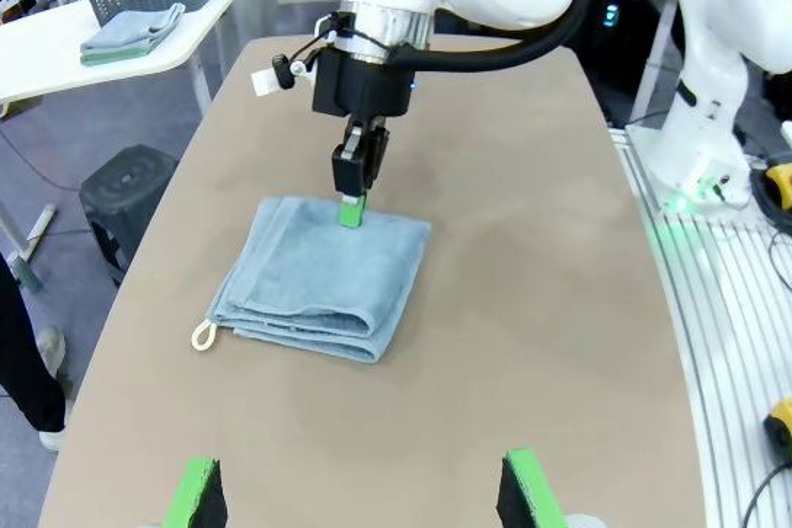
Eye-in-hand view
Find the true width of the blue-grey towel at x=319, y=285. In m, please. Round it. 0.18 m
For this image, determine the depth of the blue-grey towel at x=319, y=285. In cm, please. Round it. 52 cm
